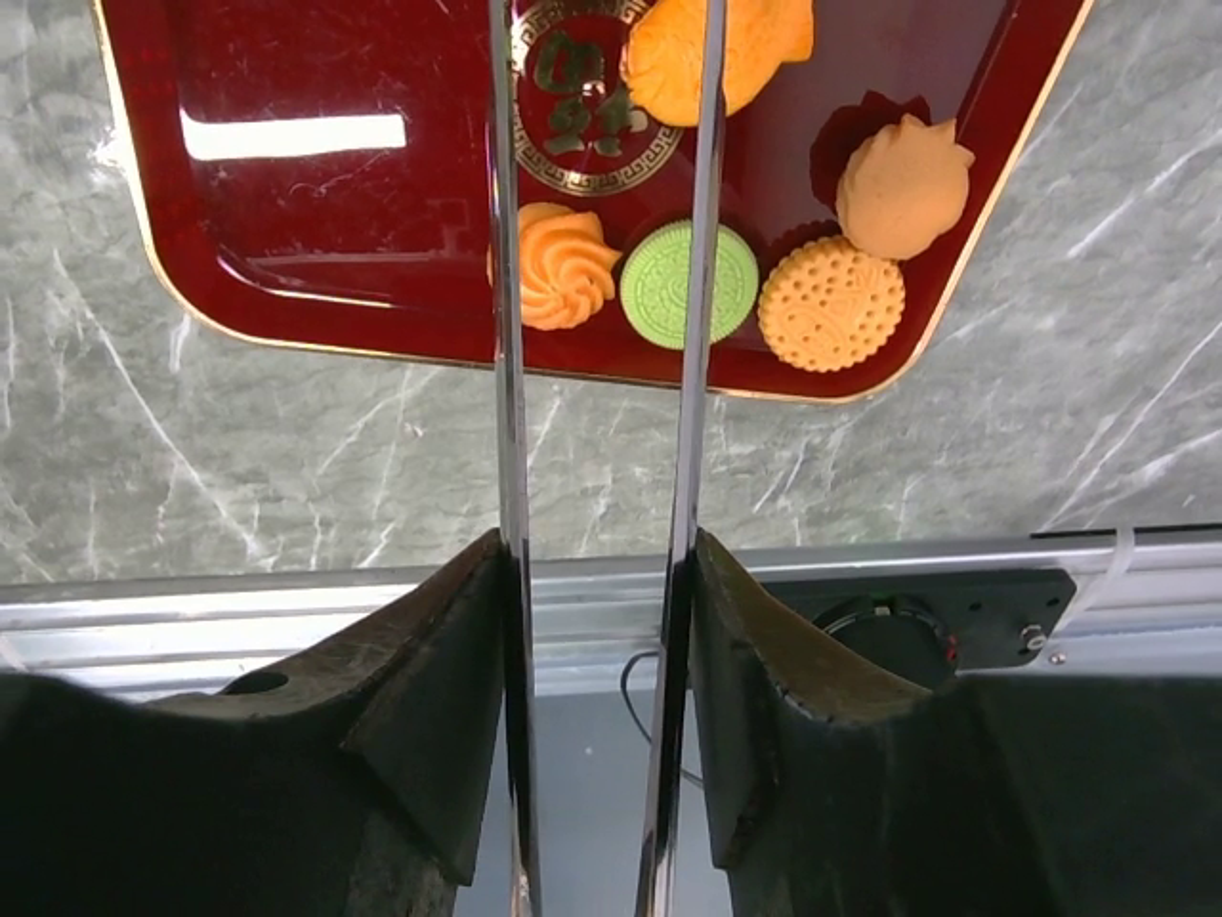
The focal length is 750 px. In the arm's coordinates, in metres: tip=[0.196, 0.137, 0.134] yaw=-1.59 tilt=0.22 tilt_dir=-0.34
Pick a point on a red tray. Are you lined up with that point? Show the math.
Red tray: pixel (289, 230)
Where the gripper would land: (587, 294)
Gap right in the picture ≈ -0.090 m
Gap up in the picture ≈ 0.020 m
Picture right, in the arm's axes = (cos(yaw), sin(yaw)) = (cos(-1.59), sin(-1.59)) = (-0.019, -1.000)
Picture up, in the arm's axes = (-sin(yaw), cos(yaw)) = (1.000, -0.019)
Move = gap right × picture right + gap up × picture up = -0.090 × (-0.019, -1.000) + 0.020 × (1.000, -0.019) = (0.022, 0.090) m
Target = tip + move = (0.196, 0.137) + (0.022, 0.090) = (0.218, 0.227) m
Length of the move = √(0.022² + 0.090²) = 0.093 m
Lined up (within 0.02 m)? 0.093 ≥ 0.02, so no
